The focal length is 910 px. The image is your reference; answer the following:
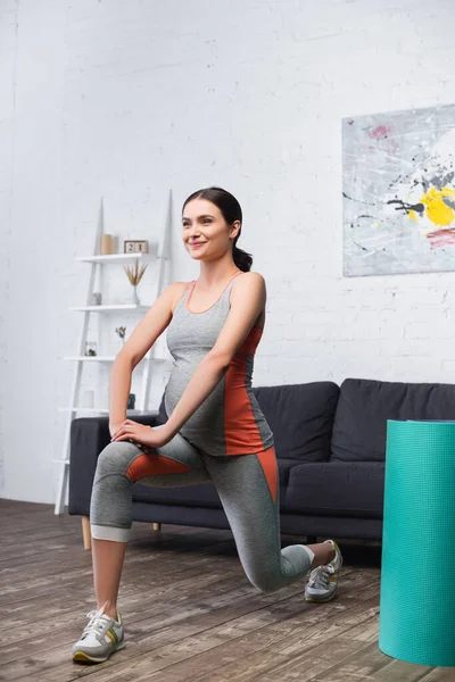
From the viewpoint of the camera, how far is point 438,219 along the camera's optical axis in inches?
181

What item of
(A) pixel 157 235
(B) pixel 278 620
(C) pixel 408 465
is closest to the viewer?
(C) pixel 408 465

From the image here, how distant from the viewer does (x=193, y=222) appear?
8.68 feet

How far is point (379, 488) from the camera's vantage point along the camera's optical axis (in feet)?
12.1

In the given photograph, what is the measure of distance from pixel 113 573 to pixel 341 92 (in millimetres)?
3329

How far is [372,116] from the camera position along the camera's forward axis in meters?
4.82

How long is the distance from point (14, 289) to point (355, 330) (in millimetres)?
2466

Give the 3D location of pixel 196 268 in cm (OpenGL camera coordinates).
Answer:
(-19, 43, -539)

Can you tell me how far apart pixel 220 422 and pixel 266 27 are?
334cm

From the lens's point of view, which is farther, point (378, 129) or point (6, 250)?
point (6, 250)

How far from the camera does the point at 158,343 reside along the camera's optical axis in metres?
5.51

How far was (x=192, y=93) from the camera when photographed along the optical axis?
5449 mm

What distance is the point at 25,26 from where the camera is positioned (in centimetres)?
613

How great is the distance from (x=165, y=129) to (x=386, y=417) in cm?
238

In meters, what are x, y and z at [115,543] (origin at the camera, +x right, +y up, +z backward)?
(-0.30, -0.54, -2.42)

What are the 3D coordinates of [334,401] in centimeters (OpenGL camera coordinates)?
(53, -30, -452)

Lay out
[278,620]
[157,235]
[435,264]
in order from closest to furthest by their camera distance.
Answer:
1. [278,620]
2. [435,264]
3. [157,235]

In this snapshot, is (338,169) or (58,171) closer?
(338,169)

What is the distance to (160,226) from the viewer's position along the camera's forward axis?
18.1 feet

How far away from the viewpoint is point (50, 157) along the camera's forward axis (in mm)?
5980

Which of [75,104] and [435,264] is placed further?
[75,104]

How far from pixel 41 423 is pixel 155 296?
1209 millimetres

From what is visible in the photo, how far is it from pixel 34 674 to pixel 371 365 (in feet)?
9.45
